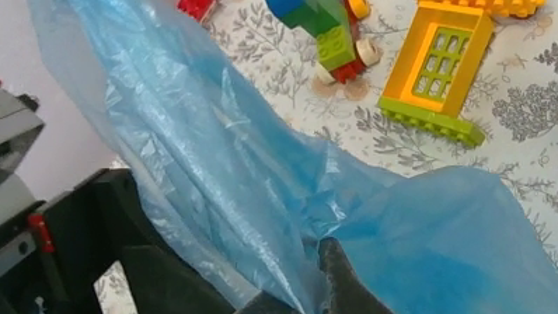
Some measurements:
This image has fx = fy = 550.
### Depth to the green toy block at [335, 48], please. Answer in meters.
approx. 0.533 m

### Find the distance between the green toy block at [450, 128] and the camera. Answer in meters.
approx. 0.459 m

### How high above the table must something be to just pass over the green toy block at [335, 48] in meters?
approx. 0.051 m

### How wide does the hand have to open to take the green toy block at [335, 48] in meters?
approx. 0.037 m

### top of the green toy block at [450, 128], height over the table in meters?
approx. 0.032 m

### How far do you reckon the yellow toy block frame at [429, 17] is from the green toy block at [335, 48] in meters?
approx. 0.093 m

